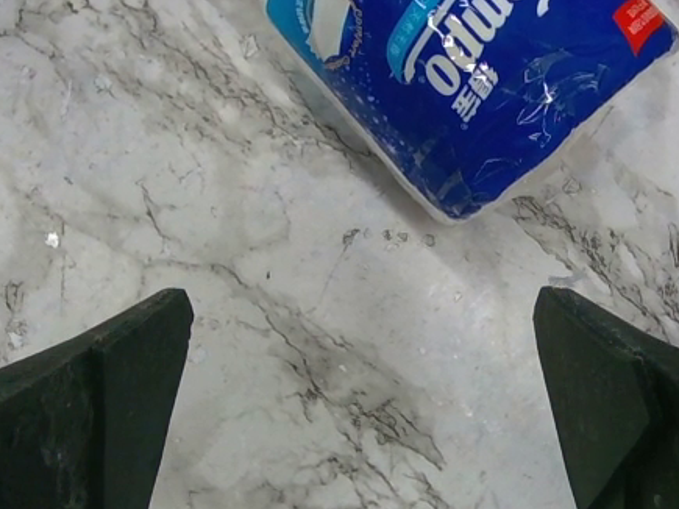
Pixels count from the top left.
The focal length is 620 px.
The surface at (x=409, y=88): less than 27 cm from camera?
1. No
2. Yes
2
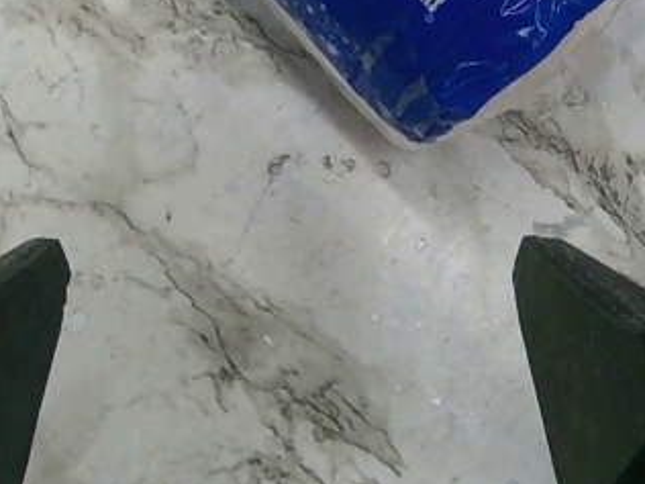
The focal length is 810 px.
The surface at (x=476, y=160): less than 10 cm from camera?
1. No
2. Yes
1
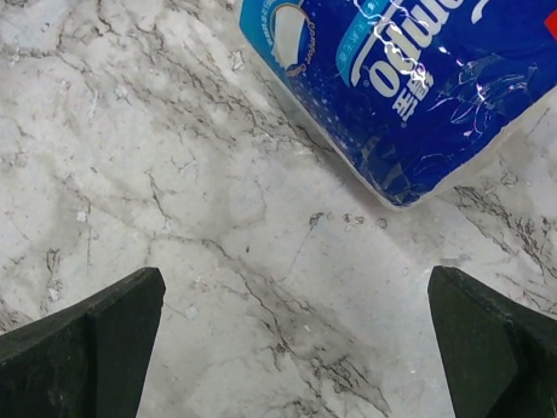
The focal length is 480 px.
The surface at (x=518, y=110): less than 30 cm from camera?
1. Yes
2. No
1
